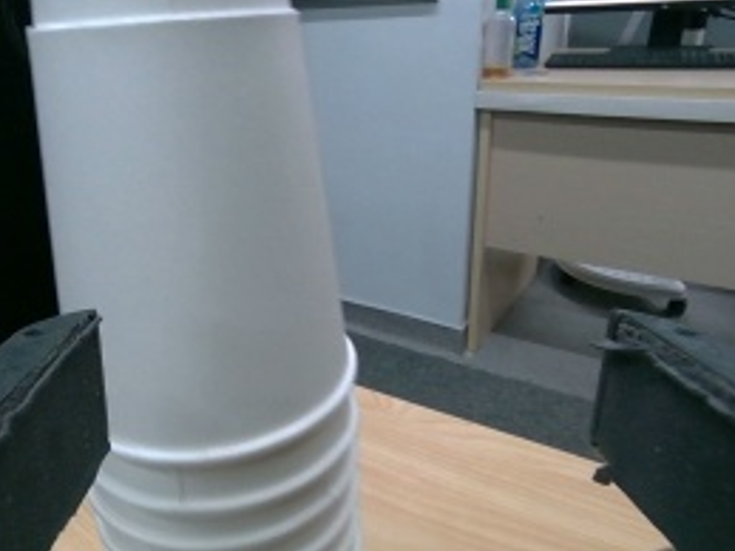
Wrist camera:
Operator: what is distance between pixel column 617, row 69 and pixel column 126, row 308
[1] 1.66 m [2] 3.33 m [3] 6.68 m [4] 13.37 m
Robot: 1
Operator: distance from pixel column 708, row 143 to pixel column 725, row 78?
[1] 0.38 m [2] 0.18 m
Robot: 2
Operator: How far does pixel column 415, row 382 lie from the point of view of this shot?
[1] 1.68 m [2] 0.80 m [3] 7.41 m [4] 3.52 m
Robot: 1
Operator: What distance separates pixel column 126, row 308 from the camera?
[1] 0.14 m [2] 0.09 m [3] 0.22 m
Robot: 1
